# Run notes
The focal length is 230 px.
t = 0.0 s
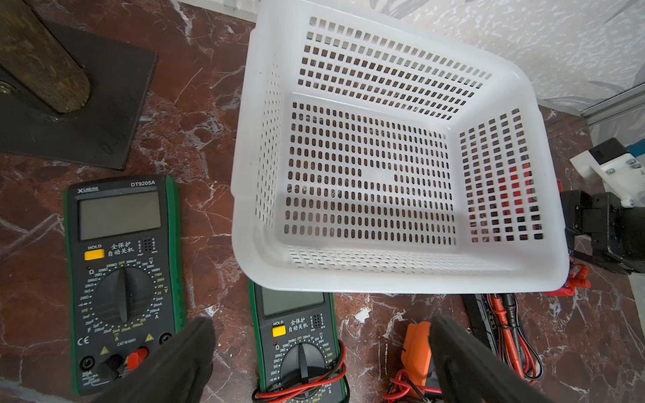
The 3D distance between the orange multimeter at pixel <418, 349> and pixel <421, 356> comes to 0.8 centimeters.
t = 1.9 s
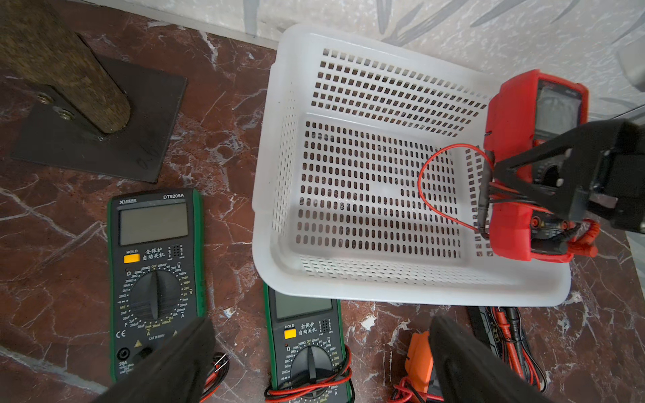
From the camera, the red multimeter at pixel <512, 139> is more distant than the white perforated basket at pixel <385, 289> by 3.0 centimeters.
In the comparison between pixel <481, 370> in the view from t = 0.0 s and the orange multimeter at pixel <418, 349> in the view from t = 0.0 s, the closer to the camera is pixel <481, 370> in the view from t = 0.0 s.
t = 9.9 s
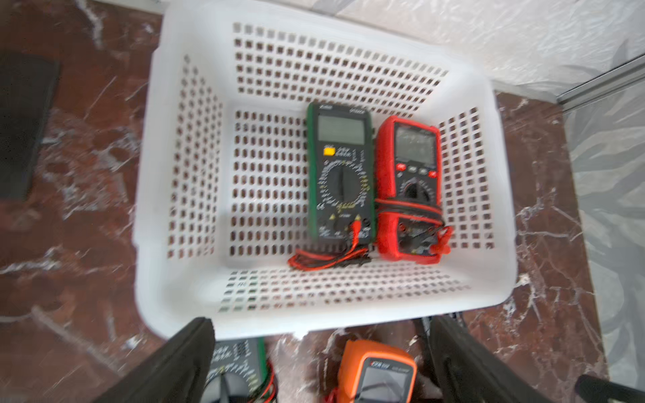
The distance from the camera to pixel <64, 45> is 25.0 centimeters.
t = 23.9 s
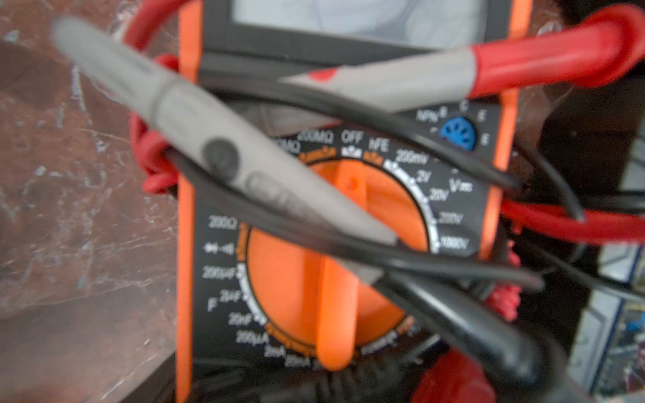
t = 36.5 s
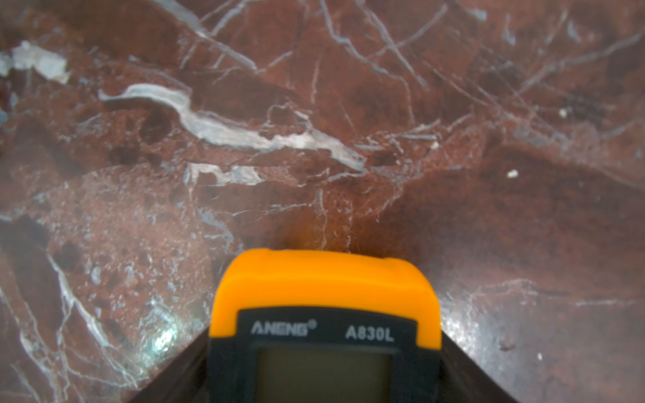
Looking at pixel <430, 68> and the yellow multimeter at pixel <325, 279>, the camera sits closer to the yellow multimeter at pixel <325, 279>.
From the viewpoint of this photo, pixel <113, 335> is 12.0 centimeters away.
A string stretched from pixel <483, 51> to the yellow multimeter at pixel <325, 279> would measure 9.5 centimeters.
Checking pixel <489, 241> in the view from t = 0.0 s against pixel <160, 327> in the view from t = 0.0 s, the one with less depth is pixel <160, 327> in the view from t = 0.0 s.
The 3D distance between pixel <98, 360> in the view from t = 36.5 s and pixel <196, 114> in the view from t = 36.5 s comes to 13.6 centimeters.
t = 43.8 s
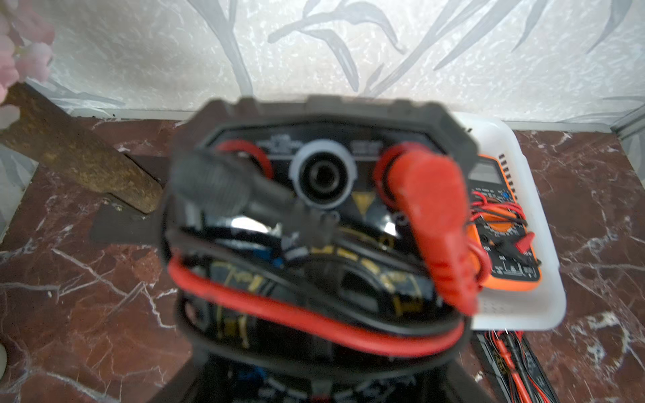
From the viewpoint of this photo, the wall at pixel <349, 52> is 36.1 centimeters away.
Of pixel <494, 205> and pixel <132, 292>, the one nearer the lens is pixel <494, 205>.
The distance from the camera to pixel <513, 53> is 36.6 centimeters.
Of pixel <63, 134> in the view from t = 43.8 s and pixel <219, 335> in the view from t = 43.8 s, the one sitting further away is pixel <63, 134> in the view from t = 43.8 s.
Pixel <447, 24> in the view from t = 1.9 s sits 34.9 centimeters from the camera.
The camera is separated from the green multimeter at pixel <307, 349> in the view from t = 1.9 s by 23.8 centimeters.
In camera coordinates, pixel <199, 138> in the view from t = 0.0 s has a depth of 26.9 centimeters.
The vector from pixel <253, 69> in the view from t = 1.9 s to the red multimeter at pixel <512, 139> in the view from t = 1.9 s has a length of 34.0 centimeters.
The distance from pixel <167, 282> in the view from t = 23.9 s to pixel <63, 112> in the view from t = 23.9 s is 7.8 centimeters.
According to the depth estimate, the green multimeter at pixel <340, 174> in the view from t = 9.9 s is 27.8 centimeters from the camera.
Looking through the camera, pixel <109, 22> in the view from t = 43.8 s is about 31.6 centimeters away.
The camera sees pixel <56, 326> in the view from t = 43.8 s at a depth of 30.5 centimeters.
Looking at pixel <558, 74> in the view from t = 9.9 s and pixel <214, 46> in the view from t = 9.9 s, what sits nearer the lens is pixel <214, 46> in the view from t = 9.9 s.
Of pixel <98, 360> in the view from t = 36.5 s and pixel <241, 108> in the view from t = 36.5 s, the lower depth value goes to pixel <241, 108> in the view from t = 36.5 s.
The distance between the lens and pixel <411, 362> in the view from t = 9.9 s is 25.4 centimeters.
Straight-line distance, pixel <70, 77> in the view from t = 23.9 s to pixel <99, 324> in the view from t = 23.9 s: 9.9 centimeters.
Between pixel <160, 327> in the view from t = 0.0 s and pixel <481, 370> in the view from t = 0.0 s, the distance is 24.0 centimeters.
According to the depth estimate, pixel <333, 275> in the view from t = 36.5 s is 6.5 centimeters from the camera.
